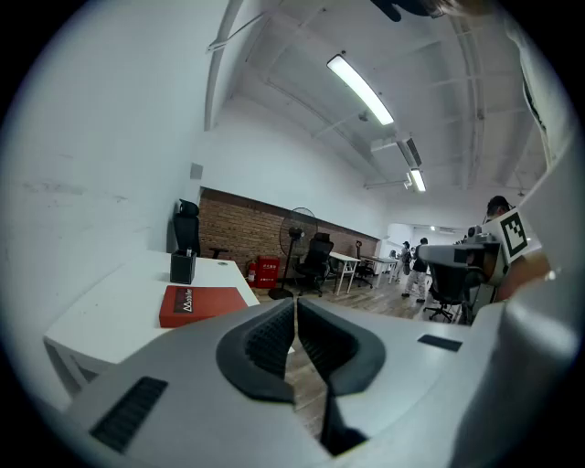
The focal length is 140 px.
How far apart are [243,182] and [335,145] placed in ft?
7.240

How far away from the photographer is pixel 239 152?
1.799m

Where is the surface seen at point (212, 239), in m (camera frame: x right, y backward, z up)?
(-1.204, -1.895, -0.089)

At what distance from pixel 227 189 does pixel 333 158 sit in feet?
7.797

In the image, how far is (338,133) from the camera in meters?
2.233

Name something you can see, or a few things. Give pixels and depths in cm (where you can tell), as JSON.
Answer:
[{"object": "red book", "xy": [203, 303]}, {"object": "pen holder", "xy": [181, 268], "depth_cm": 44.3}]

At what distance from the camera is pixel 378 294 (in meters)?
2.760

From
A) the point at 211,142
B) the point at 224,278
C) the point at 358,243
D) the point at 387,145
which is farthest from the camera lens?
the point at 358,243

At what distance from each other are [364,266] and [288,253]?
2.424m

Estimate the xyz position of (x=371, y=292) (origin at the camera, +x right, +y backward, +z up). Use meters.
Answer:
(1.874, -2.883, -1.409)

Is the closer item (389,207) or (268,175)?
(268,175)

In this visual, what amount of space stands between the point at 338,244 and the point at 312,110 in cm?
289.0

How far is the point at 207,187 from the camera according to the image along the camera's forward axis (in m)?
1.677

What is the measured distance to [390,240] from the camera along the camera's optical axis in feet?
15.281

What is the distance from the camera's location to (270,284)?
225.6cm

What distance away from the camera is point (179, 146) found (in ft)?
2.571

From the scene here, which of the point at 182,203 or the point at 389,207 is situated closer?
the point at 182,203

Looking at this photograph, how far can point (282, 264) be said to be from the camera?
2.620 metres
